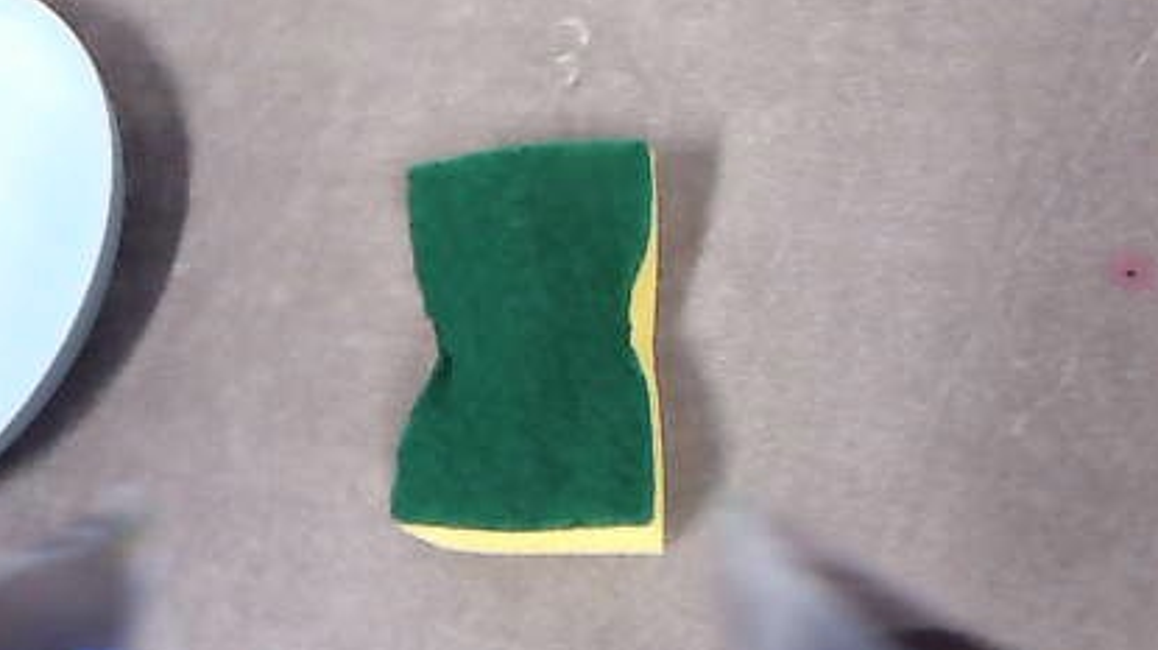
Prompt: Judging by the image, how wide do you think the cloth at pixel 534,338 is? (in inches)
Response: It measures about 2.2 in.

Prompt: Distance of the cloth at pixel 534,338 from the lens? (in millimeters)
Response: About 309 mm from the camera.

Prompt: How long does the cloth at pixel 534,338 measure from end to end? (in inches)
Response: Around 4.1 in long.

